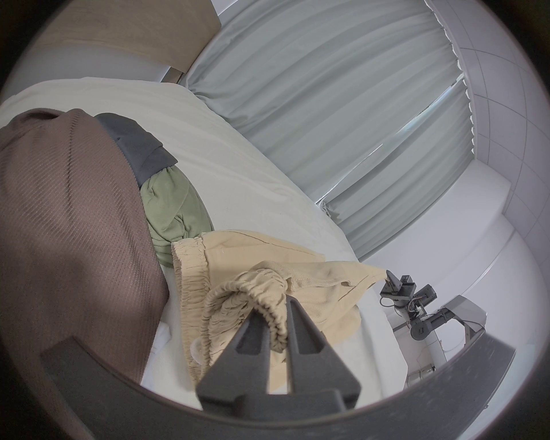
Prompt: what depth is the spot at pixel (311, 238) at
Response: Around 22.4 inches.

Prompt: Along the viewing direction, how far away is the spot at pixel (192, 223)?
Response: Around 6.4 inches.

Prompt: Find the depth of the spot at pixel (159, 235).
Response: Around 5.2 inches.

Prompt: From this vantage point, how far off is the spot at pixel (379, 110)?
Response: Around 33.2 inches.

Prompt: When you look at this photo, can you tell me which of the two, the spot at pixel (341, 139) or the spot at pixel (227, 189), is positioned farther away from the camera that took it?
Response: The spot at pixel (341, 139).

Prompt: What depth does the camera see the spot at pixel (141, 237) at?
Response: Around 4.3 inches.

Prompt: How far off is the spot at pixel (141, 237) from the spot at pixel (227, 189)?
Response: Around 9.2 inches.

